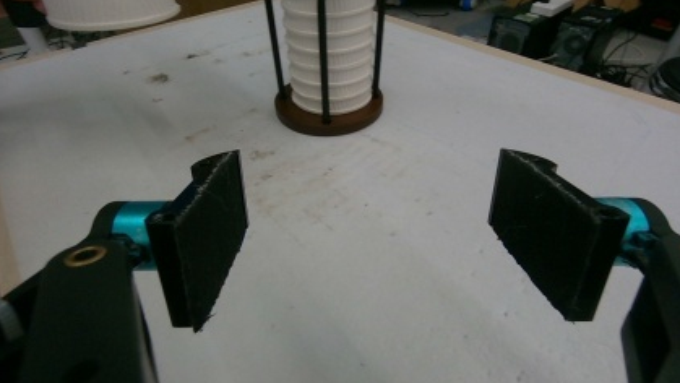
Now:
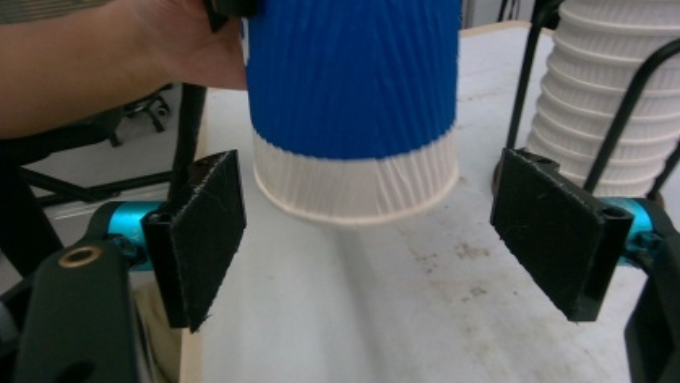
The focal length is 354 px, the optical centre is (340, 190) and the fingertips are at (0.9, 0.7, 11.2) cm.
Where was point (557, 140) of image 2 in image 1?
[299, 74]
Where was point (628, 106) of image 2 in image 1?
[323, 43]
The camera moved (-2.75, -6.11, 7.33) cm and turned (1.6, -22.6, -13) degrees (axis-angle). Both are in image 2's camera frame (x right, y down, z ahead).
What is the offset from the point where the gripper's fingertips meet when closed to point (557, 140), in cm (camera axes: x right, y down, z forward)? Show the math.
Same point in image 1: (299, 74)
Lens distortion: small
With the camera's turn undone = (299, 74) rotated by (-1.6, 22.6, 13) degrees = (468, 90)
Shift in x = 468 - 557 = -89 px
Pixels from centre = 468 - 340 = 128 px
Depth = (focal length × move right - pixels from centre × move ahead) / shift = (354 × (-2.75) - 128 × 7.33) / (-89) = (-973.5 - 938.24) / (-89) = -1911.74 / (-89) = 21.5 cm
Right of the camera = (x - centre x) × depth / focal length = (557 - 340) × 21.5 / 354 = 13.2 cm
Down from the camera = (y - centre y) × depth / focal length = (140 - 190) × 21.5 / 354 = -3.0 cm
Offset = (right, down, depth) - fingertips = (13.2, -3.0, 21.5) - (0.9, 0.7, 11.2) = (12.3, -3.7, 10.3) cm
Between the fingers? no
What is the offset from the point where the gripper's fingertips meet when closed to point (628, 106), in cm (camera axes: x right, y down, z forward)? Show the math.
Same point in image 1: (323, 43)
Lens distortion: small
With the camera's turn undone = (323, 43) rotated by (-1.6, 22.6, 13) degrees = (502, 60)
Shift in x = 502 - 628 = -126 px
Pixels from centre = 502 - 340 = 162 px
Depth = (focal length × move right - pixels from centre × move ahead) / shift = (354 × (-2.75) - 162 × 7.33) / (-126) = (-973.5 - 1187.46) / (-126) = -2160.96 / (-126) = 17.2 cm
Right of the camera ≈ 14.2 cm
Down from the camera ≈ -4.1 cm
Offset = (right, down, depth) - fingertips = (14.2, -4.1, 17.2) - (0.9, 0.7, 11.2) = (13.3, -4.8, 6.0) cm
Between the fingers? no
